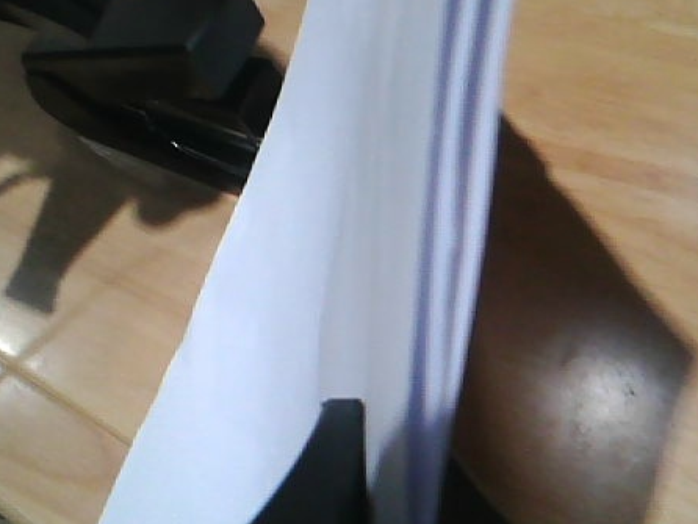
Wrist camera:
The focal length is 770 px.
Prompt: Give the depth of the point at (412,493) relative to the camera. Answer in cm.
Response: 8.8 cm

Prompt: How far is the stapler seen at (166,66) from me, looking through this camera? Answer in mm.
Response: 236 mm

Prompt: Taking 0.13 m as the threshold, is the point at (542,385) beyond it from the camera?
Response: yes

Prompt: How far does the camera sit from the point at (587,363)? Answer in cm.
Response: 25.3 cm

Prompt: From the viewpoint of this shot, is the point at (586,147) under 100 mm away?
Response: no

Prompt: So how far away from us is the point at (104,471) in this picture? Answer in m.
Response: 0.278 m

